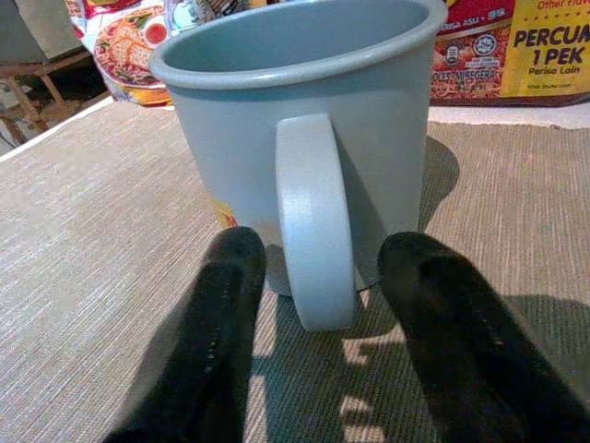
| grey mug visible | true |
| pixel (x=5, y=208) → pixel (x=280, y=125) length | 0.208 meters |
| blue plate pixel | not in frame |
| pixel (x=441, y=139) / pixel (x=178, y=254) distance | 0.143 meters |
